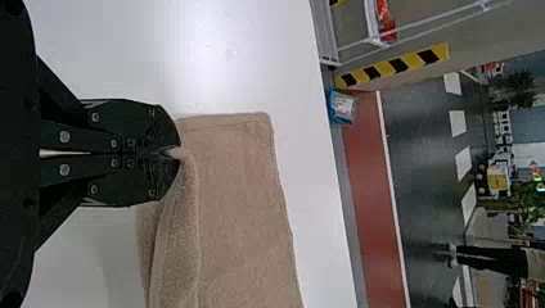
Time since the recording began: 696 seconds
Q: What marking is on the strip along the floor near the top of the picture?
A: It has slanted black and yellow stripes.
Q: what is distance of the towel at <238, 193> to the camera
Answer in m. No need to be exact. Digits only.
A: 0.4
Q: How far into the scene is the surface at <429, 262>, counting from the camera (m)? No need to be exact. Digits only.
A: 3.7
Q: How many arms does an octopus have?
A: An octopus has eight arms.
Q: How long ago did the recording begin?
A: 696 seconds ago
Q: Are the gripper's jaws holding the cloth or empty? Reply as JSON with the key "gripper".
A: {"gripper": "holding the cloth"}
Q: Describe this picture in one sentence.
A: A black robot gripper pinches a brown towel on a white table, with a large indoor space and a person's legs visible off to the right.
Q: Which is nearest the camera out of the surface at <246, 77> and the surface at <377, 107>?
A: surface at <246, 77>
